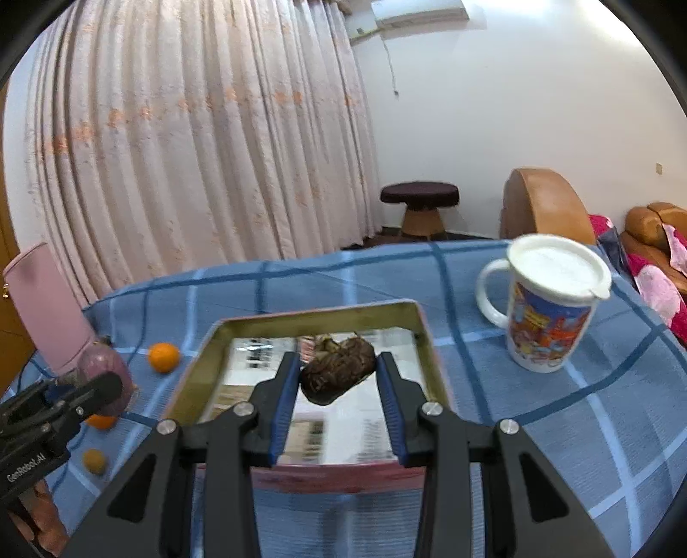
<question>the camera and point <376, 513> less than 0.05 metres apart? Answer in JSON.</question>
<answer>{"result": false}</answer>
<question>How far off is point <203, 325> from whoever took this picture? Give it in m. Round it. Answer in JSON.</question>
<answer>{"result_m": 0.31}</answer>
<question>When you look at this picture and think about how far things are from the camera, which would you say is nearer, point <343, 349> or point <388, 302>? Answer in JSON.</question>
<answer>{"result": "point <343, 349>"}</answer>
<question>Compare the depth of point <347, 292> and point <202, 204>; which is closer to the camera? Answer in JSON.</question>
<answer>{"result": "point <347, 292>"}</answer>
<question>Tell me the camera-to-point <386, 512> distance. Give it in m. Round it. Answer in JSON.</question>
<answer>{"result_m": 0.12}</answer>
